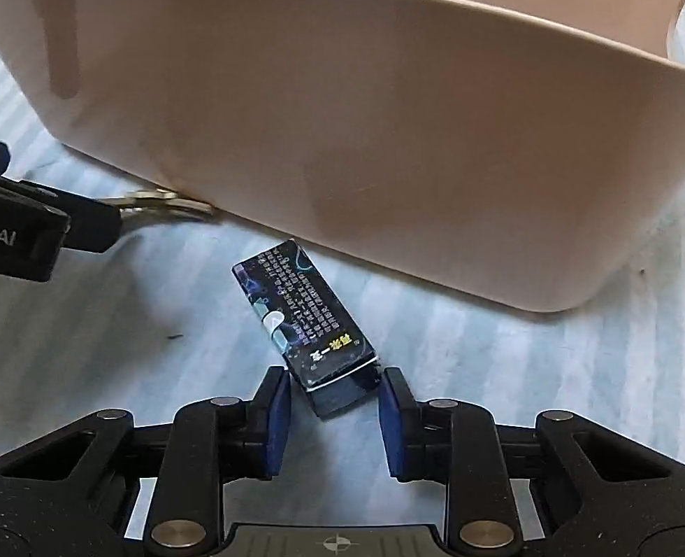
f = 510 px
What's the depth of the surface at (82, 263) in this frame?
7.6 in.

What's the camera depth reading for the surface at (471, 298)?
7.0 in.

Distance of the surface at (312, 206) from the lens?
6.4 in.

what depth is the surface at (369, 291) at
7.1 in.

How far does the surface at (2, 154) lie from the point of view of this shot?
7.7 in.

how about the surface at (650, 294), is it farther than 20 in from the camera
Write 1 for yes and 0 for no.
0

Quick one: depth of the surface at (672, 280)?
6.9 in.

